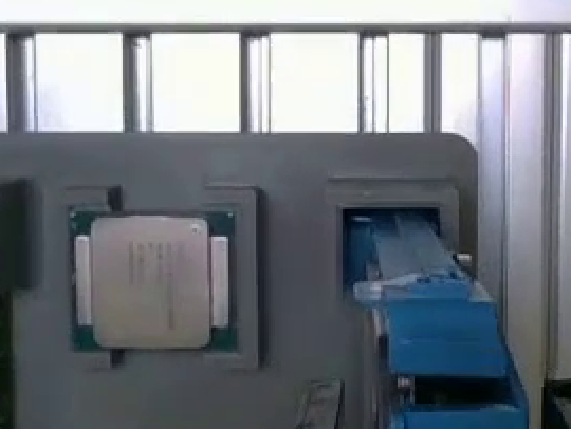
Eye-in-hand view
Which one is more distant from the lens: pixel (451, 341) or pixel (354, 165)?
Pixel (354, 165).
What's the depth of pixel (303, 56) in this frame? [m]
0.278 metres.
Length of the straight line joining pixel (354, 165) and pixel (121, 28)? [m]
0.091 metres.
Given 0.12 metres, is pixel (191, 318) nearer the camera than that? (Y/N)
N.
